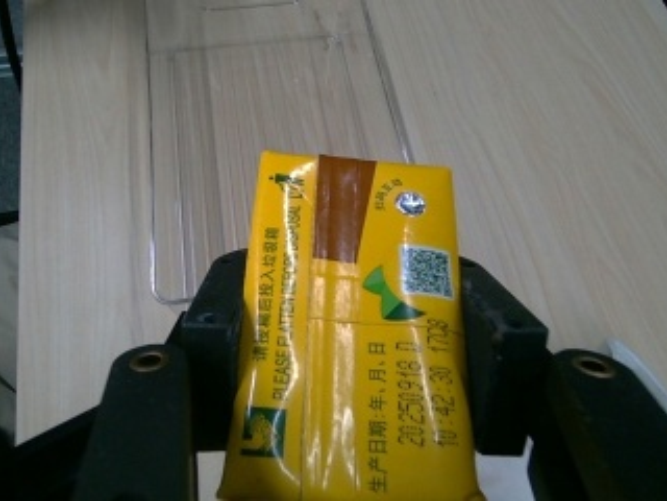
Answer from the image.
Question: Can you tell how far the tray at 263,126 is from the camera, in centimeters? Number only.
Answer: 37.1

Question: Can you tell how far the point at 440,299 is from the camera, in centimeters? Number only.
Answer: 8.2

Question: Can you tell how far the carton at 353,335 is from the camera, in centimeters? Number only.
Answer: 7.8

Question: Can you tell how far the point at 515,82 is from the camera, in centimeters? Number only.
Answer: 41.6

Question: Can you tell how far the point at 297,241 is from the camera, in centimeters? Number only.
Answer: 8.5

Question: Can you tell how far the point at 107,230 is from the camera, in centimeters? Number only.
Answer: 32.2

